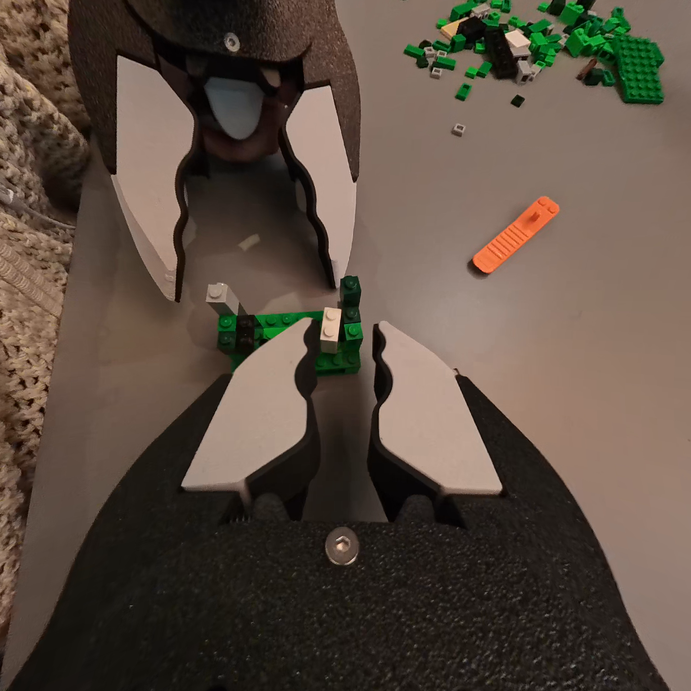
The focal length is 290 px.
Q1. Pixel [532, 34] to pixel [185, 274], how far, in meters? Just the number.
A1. 0.357

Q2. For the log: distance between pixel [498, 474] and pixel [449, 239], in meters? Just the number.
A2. 0.167

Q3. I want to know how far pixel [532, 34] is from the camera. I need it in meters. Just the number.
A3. 0.254

